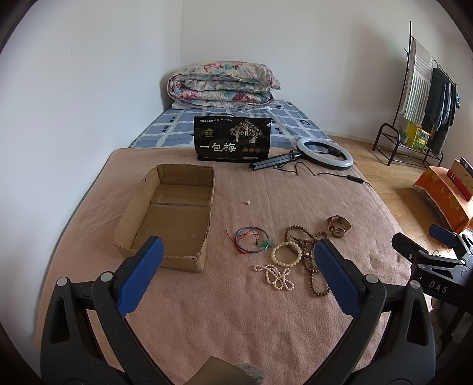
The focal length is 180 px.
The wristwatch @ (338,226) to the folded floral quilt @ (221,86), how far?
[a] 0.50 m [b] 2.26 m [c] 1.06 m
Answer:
c
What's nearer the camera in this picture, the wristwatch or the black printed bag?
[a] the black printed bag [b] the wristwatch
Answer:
b
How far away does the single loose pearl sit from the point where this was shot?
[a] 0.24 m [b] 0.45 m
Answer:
b
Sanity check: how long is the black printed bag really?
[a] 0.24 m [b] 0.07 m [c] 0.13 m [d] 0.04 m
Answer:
a
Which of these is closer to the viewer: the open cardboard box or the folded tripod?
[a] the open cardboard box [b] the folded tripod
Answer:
a
